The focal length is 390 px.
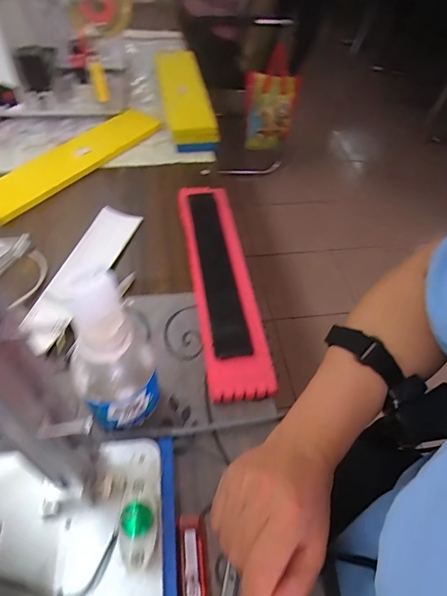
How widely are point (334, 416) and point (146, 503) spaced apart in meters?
0.171

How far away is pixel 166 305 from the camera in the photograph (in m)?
0.468

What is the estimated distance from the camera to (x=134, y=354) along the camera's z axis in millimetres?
314

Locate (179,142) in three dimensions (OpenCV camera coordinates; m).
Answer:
(-0.079, -0.276, 0.694)

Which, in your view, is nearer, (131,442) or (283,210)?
(131,442)

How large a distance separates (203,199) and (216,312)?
20.8 cm

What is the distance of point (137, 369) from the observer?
0.317 m

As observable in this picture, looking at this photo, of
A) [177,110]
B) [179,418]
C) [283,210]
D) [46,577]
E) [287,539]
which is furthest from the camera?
[283,210]

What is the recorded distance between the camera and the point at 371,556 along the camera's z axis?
0.341 m

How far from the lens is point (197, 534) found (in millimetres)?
310

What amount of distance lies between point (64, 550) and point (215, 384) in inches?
7.17

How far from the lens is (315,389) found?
0.365 metres

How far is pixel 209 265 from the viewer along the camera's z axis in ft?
1.591

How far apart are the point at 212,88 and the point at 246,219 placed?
20.90 inches

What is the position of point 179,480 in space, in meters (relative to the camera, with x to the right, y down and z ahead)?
(-0.039, 0.162, 0.346)

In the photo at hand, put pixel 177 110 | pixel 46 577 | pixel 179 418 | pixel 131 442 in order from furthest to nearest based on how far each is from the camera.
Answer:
1. pixel 177 110
2. pixel 179 418
3. pixel 131 442
4. pixel 46 577

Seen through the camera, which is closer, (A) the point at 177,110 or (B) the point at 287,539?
(B) the point at 287,539

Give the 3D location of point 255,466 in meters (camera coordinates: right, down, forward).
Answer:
(0.024, 0.129, 0.298)

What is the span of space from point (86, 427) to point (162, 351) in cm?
20.3

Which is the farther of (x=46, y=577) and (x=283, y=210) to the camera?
(x=283, y=210)

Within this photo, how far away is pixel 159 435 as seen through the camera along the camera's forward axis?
0.355 meters

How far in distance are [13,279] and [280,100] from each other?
1235 mm

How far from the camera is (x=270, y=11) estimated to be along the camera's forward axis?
1429mm
